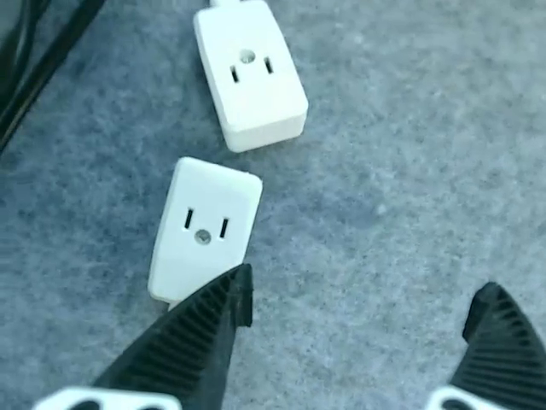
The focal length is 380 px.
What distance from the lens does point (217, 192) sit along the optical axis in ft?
0.436

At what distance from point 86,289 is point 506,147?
0.184 meters

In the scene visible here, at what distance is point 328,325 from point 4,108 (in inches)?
6.02

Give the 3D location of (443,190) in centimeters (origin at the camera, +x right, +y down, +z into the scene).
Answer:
(6.8, -0.7, 16.6)

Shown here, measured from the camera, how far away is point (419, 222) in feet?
0.535

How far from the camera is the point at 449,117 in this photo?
16.9 cm

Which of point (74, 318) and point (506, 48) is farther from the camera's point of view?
point (506, 48)

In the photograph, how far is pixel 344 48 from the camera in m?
0.167

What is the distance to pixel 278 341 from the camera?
15.2 cm

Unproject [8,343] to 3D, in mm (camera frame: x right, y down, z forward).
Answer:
(-103, 52, 143)

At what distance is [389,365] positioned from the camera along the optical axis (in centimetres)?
15.6

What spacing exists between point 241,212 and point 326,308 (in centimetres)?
5.5

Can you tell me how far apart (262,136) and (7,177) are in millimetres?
100

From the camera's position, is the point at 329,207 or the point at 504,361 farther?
the point at 329,207

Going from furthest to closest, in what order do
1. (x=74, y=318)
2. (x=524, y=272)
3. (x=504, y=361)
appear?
(x=524, y=272)
(x=74, y=318)
(x=504, y=361)

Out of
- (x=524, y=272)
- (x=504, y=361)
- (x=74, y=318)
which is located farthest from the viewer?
(x=524, y=272)

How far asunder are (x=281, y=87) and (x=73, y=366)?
0.422 feet

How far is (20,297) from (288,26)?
15.1 cm

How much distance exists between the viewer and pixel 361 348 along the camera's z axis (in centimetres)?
15.6

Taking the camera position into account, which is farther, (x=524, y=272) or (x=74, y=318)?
(x=524, y=272)

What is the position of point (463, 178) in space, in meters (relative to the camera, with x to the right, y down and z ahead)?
(0.078, -0.011, 0.167)

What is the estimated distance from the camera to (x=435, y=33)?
172mm

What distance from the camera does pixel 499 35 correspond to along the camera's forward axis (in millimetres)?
175
